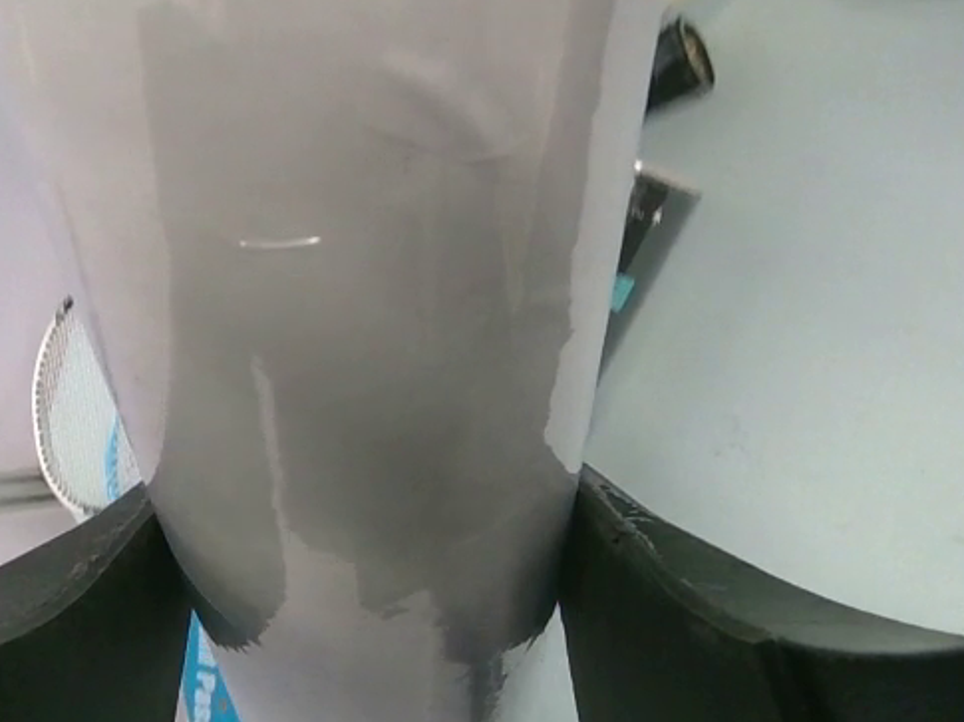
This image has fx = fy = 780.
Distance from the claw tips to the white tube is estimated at 91 millimetres.
